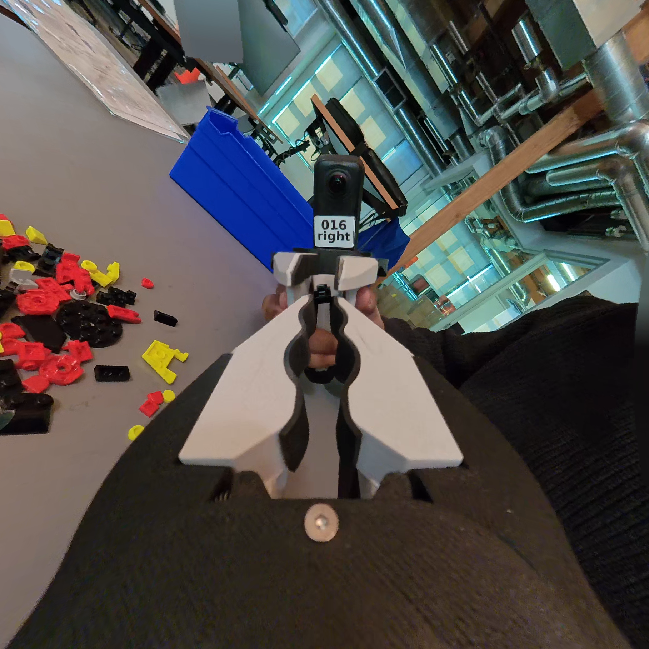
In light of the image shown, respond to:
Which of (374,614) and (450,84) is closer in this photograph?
(374,614)

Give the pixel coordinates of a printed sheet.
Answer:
[87, 61]

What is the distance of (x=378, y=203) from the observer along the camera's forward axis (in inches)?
70.80

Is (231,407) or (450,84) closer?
(231,407)

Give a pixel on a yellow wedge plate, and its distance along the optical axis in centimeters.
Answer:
(161, 359), 19.4 centimeters

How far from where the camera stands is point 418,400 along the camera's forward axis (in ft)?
0.256

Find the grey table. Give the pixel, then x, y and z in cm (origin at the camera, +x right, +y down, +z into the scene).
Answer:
(105, 176), at (-21.1, -14.3, 28.1)

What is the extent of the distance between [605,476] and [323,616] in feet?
0.835

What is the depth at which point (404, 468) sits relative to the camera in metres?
0.063

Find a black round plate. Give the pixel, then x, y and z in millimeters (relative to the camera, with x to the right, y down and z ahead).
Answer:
(89,320), at (-139, -3, 172)

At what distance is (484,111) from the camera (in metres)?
3.690

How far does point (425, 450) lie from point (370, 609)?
3.2cm

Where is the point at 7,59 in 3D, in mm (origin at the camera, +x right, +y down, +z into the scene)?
(-297, -248, 273)

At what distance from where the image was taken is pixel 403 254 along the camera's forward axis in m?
2.843

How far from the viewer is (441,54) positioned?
3564 mm

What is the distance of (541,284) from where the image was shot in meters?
3.923

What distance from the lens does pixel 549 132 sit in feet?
7.796

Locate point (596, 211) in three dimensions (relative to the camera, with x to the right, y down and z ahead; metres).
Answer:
(2.943, -1.223, 3.099)

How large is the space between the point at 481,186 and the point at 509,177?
0.233 m

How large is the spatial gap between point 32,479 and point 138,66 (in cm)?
341.1

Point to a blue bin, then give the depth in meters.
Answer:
[235,191], 0.408 meters

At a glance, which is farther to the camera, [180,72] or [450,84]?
[180,72]
